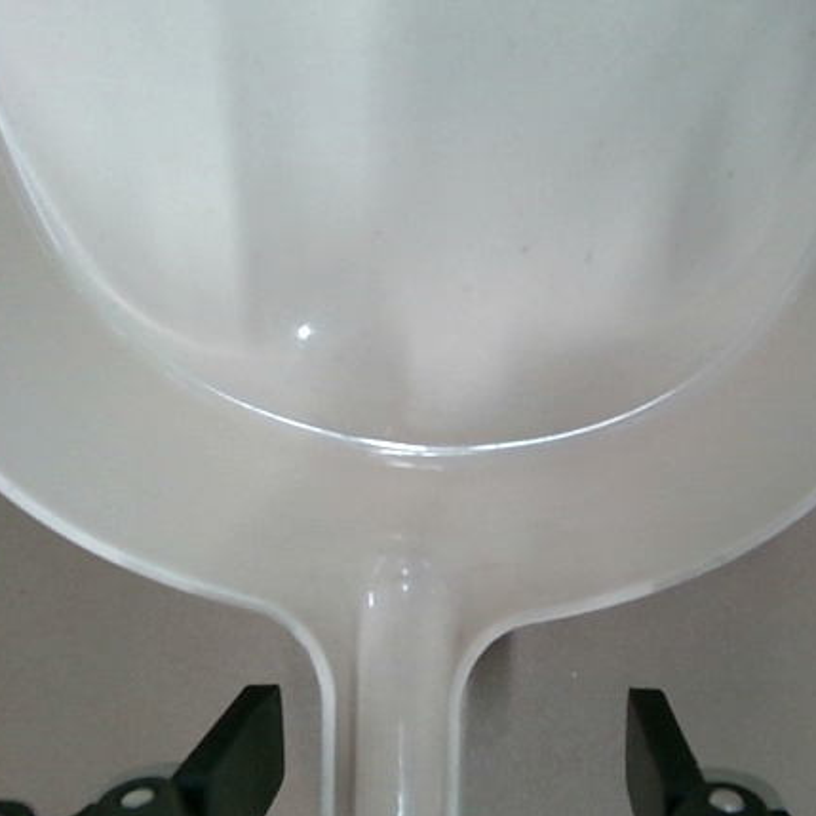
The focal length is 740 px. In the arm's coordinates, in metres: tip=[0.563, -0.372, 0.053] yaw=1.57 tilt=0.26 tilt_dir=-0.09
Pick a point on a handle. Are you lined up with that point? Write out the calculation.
Handle: pixel (402, 723)
Going straight down, the gripper lands at: (452, 740)
Gap right in the image ≈ -0.011 m
Gap up in the image ≈ 0.005 m
Image right, in the arm's axes = (cos(yaw), sin(yaw)) = (cos(1.57), sin(1.57)) = (0.001, 1.000)
Image up, in the arm's axes = (-sin(yaw), cos(yaw)) = (-1.000, 0.001)
Move = gap right * image right + gap up * image up = -0.011 * (0.001, 1.000) + 0.005 * (-1.000, 0.001) = (-0.005, -0.011) m
Target = tip + move = (0.563, -0.372) + (-0.005, -0.011) = (0.558, -0.383) m
Length of the move = sqrt((-0.005)^2 + (-0.011)^2) = 0.012 m
Lined up (within 0.02 m)? 0.012 < 0.02, so yes
